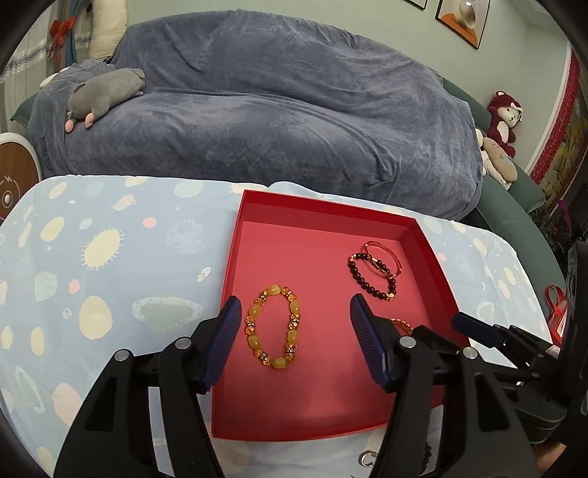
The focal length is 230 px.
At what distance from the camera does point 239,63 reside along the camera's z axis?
0.808 m

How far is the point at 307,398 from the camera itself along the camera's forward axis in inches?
6.25

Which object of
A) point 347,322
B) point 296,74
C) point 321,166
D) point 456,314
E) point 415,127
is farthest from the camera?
point 415,127

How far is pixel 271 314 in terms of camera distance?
208 millimetres

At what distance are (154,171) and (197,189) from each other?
0.507m

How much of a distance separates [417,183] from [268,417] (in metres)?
0.924

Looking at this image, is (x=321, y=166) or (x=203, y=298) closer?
(x=203, y=298)

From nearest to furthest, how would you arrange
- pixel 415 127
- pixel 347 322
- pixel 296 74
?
pixel 347 322 < pixel 296 74 < pixel 415 127

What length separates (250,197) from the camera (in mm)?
258

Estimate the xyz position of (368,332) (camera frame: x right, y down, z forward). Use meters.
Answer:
(0.032, 0.040, 0.088)

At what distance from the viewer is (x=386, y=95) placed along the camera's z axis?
3.083 ft

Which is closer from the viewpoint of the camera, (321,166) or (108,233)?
(108,233)

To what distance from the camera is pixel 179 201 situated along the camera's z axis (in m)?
0.287

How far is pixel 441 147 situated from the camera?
883 mm

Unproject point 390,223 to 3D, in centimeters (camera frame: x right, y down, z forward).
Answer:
(13.5, -2.2, 29.9)

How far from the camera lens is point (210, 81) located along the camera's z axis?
842mm

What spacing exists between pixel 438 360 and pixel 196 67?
1.299 meters

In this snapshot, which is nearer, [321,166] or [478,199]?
[321,166]

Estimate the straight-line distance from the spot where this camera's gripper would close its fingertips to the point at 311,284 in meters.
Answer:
0.114

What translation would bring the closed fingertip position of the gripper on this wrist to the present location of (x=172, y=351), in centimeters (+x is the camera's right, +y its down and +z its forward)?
(-4.5, 0.7, -6.2)

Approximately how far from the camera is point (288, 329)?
20.2 cm

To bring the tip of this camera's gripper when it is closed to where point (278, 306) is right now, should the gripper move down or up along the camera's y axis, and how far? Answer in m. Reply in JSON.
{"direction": "down", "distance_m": 0.032}

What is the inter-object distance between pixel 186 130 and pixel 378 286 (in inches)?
27.86

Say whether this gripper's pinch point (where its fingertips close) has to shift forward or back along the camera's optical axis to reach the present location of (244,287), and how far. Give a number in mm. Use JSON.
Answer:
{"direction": "forward", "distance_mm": 91}

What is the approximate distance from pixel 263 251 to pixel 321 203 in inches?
3.50

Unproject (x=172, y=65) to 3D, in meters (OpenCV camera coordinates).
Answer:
(-0.643, -0.917, 0.798)

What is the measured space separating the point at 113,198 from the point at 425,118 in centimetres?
130.8
